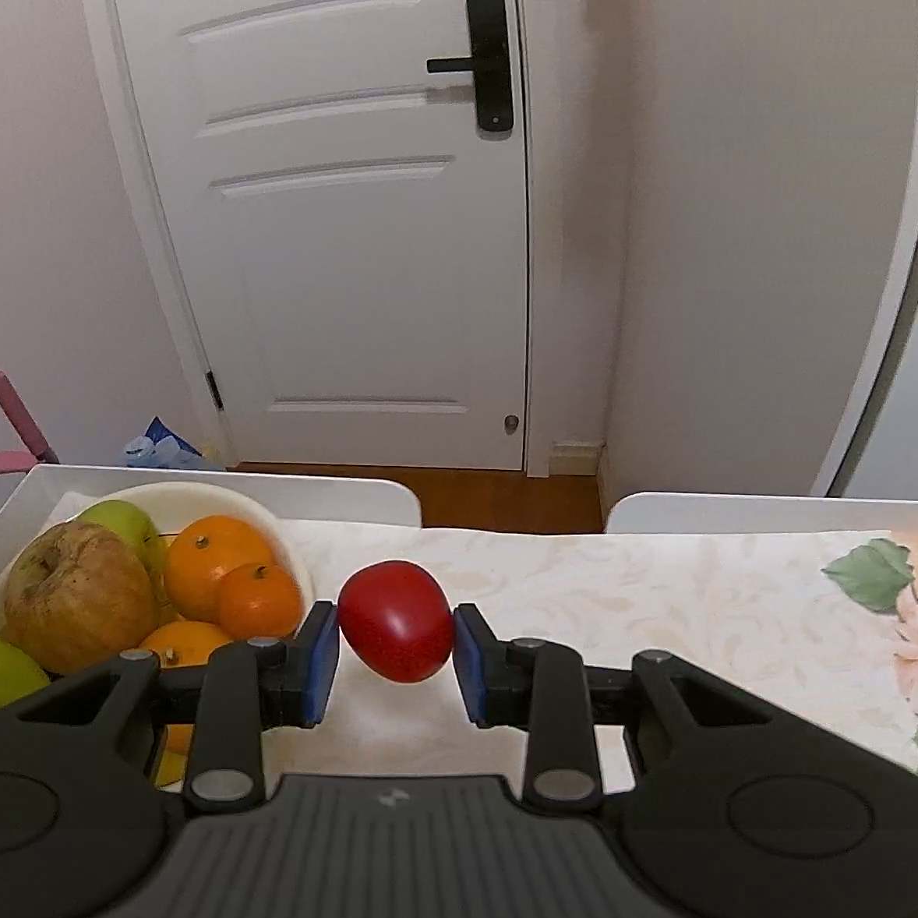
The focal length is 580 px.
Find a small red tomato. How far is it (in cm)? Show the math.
Location: (393, 610)
Endpoints: (370, 566), (425, 678)
Size in the image = √((425 − 370)² + (678 − 566)²) = 125 px
Actual size ≈ 3.0 cm
Depth = focal length × actual size ÷ size in the image = 580 × 3.0 ÷ 125 = 13.9 cm
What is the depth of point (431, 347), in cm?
122.5
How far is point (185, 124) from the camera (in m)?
0.94
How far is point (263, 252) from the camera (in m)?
1.12
